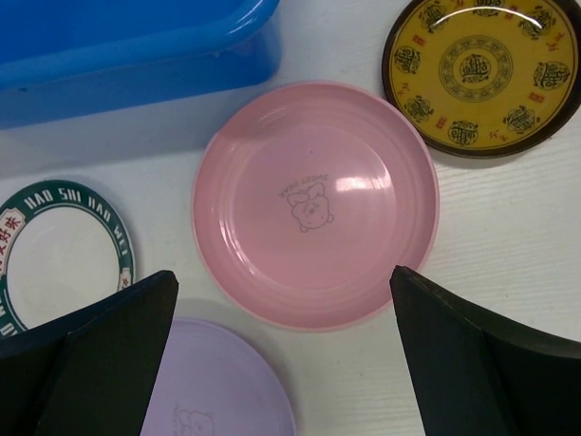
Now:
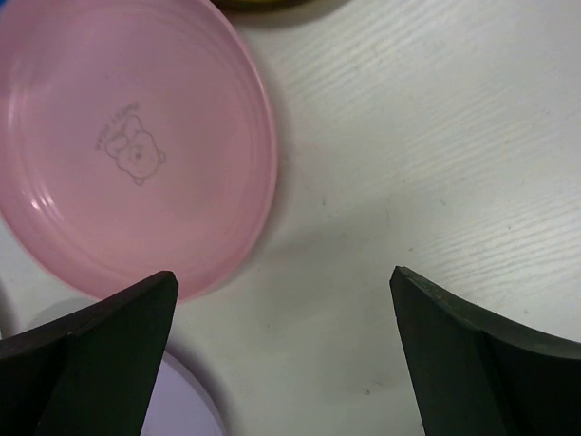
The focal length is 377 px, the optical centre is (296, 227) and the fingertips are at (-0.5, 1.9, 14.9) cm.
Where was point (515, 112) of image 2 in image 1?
out of view
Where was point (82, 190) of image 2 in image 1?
[256, 220]
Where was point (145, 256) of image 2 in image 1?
[285, 287]
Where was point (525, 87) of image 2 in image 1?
out of view
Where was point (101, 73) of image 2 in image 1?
[308, 147]
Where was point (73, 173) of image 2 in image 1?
[255, 206]
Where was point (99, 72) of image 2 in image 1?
[307, 146]
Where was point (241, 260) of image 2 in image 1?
[366, 317]
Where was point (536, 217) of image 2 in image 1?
out of view
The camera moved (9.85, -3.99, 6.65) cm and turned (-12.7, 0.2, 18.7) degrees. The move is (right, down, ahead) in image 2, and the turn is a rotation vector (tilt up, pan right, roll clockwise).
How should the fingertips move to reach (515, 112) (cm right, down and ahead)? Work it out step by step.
In image 1: out of view, so can't triangulate
Depth: about 19.5 cm
Right of the camera: about 11.5 cm
Down from the camera: about -6.0 cm
Offset = (right, down, depth) - fingertips = (11.5, -6.0, 19.5) - (-0.5, 1.9, 14.9) = (12.0, -7.9, 4.6) cm
Between the fingers? no
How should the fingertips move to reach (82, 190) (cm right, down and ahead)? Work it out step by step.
In image 1: (256, 220)
Lens distortion: small
Without the rotation = (256, 220) rotated by (12.7, -0.2, -18.7) degrees = (240, 150)
Shift in x = 240 - 82 = 158 px
Pixels from centre = 240 - 296 = -56 px
Depth = (focal length * move right - pixels from centre * move ahead) / shift = (377 * 9.85 - (-56) * 6.65) / 158 = (3713.45 - (-372.4)) / 158 = 4085.85 / 158 = 25.9 cm
Right of the camera: about -14.9 cm
Down from the camera: about -2.6 cm
Offset = (right, down, depth) - fingertips = (-14.9, -2.6, 25.9) - (-0.5, 1.9, 14.9) = (-14.4, -4.5, 11.0) cm
Between the fingers? no
